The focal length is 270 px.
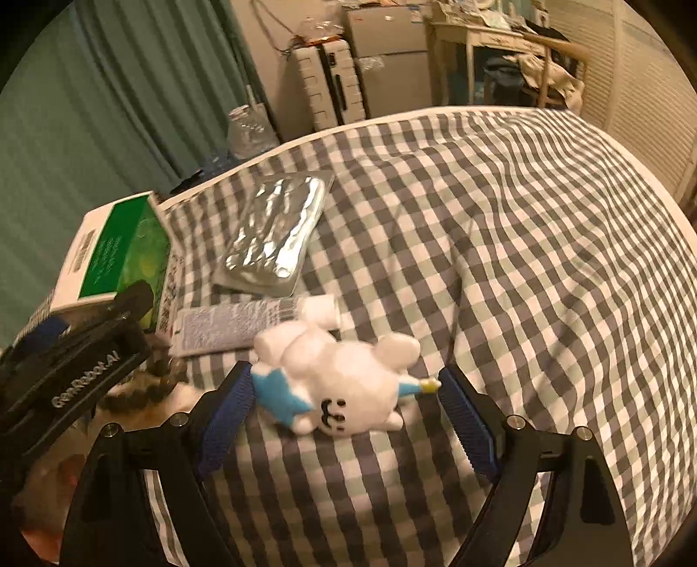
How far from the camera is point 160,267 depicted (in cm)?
15.1

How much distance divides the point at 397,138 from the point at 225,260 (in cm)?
15.7

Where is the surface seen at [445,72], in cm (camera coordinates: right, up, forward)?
(59.3, 135.0, 115.7)

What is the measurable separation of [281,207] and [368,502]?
0.17 m

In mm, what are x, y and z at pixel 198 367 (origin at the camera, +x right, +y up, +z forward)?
(-93, -47, 143)

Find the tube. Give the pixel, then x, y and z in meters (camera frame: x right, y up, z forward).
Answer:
(244,325), at (-0.059, -0.019, 0.143)

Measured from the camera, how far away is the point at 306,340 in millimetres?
102

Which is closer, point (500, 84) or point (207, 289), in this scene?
point (207, 289)

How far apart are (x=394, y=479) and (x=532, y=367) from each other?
85 millimetres

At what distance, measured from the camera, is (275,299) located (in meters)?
0.14

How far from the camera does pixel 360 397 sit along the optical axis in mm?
91

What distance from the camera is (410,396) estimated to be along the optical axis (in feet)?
0.38

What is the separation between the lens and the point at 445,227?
0.483 feet

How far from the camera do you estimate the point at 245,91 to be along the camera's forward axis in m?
1.21

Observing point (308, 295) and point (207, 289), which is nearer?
point (308, 295)

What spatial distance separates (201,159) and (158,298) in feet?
6.14

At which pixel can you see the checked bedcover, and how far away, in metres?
(500, 261), 0.134 metres

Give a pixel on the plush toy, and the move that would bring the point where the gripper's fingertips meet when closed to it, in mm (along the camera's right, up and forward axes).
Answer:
(343, 387), offset (-3, 2, -38)

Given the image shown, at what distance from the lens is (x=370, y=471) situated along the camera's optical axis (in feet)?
0.34

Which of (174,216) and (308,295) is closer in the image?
(308,295)
